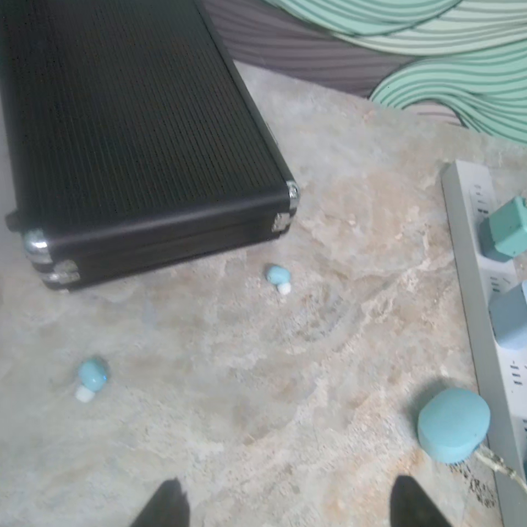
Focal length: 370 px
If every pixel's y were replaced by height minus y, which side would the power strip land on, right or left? right
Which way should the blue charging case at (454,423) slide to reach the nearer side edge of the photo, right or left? right
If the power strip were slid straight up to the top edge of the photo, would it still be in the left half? no
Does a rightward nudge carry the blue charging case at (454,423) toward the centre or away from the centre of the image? away from the centre
